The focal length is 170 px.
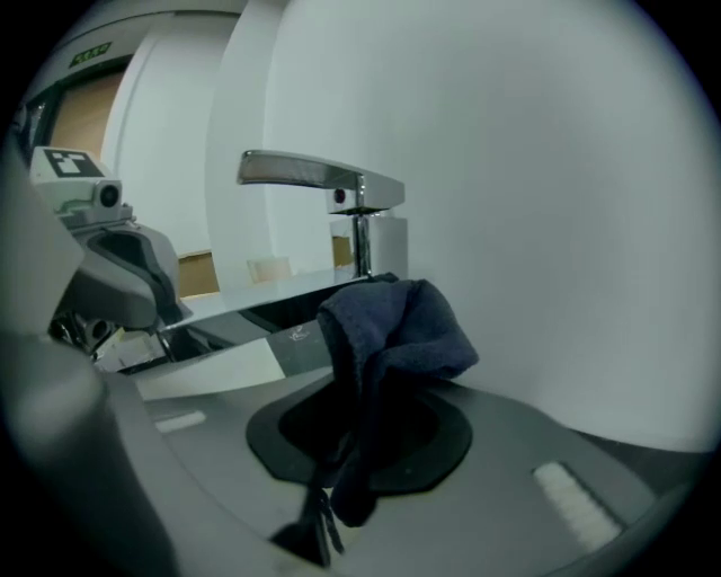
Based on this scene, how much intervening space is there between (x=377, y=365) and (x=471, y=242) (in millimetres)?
115

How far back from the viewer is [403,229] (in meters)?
0.111

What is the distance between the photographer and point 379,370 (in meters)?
0.081

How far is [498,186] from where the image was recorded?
92 millimetres

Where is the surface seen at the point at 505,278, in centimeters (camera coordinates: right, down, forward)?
(10.7, -0.4, 10.5)

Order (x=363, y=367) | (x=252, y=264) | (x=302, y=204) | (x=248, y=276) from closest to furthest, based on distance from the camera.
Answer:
(x=363, y=367) < (x=302, y=204) < (x=252, y=264) < (x=248, y=276)

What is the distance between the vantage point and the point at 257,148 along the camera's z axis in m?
0.429

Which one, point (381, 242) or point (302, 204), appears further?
point (302, 204)

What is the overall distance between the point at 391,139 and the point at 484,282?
16.4cm

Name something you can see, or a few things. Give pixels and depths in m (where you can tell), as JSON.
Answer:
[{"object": "faucet", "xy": [320, 174], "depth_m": 0.076}, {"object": "cloth", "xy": [394, 328]}]

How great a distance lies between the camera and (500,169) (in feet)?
0.282

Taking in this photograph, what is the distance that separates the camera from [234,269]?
0.476m

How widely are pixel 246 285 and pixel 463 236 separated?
2.001 ft

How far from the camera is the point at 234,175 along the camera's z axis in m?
0.410

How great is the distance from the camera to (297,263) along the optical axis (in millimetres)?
391

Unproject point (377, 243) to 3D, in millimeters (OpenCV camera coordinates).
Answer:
(9, -24, 99)

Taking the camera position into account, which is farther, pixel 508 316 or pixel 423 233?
pixel 423 233

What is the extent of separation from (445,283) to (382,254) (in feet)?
0.250
